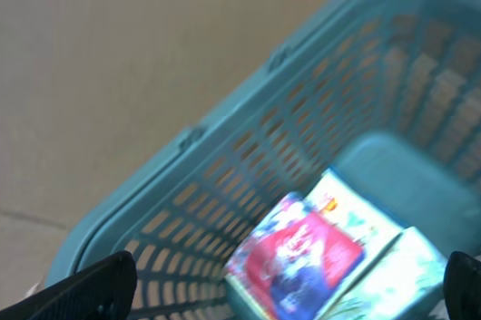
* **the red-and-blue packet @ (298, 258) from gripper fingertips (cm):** 26.0
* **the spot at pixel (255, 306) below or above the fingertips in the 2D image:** below
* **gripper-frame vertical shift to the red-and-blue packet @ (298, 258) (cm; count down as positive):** +17.8
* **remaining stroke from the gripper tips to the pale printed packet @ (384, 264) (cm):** 22.0
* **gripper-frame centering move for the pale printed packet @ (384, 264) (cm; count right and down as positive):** +13.1, +21.8
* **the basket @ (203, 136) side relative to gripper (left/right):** left
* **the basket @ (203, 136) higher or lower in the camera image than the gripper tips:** higher
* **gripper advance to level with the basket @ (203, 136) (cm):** 16.6
